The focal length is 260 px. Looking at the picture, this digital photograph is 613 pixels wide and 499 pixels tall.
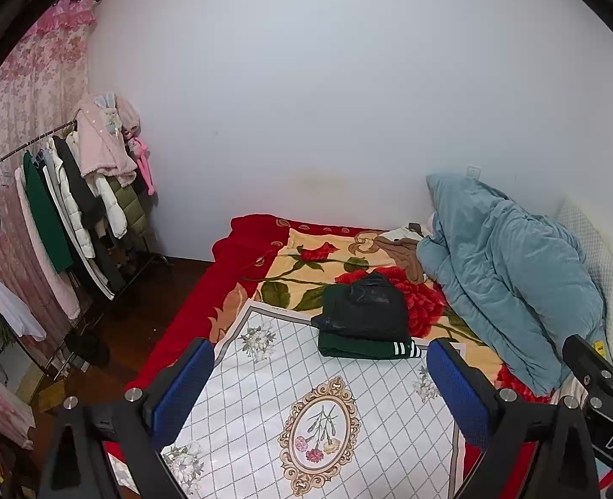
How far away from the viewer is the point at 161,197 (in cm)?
165.0

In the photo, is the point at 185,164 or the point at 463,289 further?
the point at 185,164

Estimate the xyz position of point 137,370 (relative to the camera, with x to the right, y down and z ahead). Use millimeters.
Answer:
(-1005, 687, 1171)

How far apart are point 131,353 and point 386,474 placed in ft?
4.991

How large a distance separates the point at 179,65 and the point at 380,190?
1367 mm

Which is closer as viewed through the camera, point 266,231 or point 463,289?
point 463,289

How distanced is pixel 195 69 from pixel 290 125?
26.53 inches

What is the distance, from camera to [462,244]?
3.072 ft

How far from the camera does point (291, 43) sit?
0.970m

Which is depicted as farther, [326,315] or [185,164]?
[185,164]

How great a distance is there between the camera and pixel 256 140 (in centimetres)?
129.9

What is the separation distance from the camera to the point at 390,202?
131.6 cm

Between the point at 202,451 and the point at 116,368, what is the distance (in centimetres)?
110.4

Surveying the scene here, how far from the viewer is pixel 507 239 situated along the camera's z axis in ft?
2.541

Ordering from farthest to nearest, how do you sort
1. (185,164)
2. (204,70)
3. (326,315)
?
(185,164), (204,70), (326,315)

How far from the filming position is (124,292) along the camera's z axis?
165.9cm

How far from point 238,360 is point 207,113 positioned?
1.269 meters

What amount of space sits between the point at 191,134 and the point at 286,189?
0.682m

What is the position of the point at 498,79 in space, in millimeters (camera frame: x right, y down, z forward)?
(903, -843, 798)

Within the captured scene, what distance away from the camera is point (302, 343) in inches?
33.18

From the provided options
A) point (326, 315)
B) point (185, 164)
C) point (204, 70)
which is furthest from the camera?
point (185, 164)

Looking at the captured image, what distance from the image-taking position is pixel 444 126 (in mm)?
1031

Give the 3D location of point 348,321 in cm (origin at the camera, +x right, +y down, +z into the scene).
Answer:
(13.3, 22.7, 79.3)
